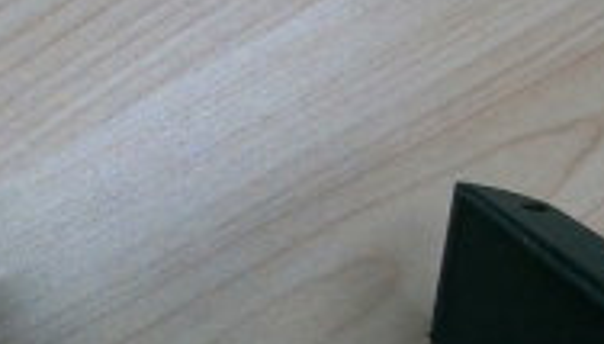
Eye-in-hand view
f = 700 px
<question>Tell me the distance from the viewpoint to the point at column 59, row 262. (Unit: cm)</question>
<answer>10.2 cm</answer>
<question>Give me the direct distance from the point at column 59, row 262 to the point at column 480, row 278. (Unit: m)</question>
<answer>0.059 m</answer>
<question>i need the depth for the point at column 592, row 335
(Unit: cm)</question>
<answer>7.3 cm</answer>
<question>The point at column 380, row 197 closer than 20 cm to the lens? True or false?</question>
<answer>true</answer>
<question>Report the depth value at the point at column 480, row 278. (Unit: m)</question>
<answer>0.089 m</answer>
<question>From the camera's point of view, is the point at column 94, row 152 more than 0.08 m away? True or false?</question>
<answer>true</answer>
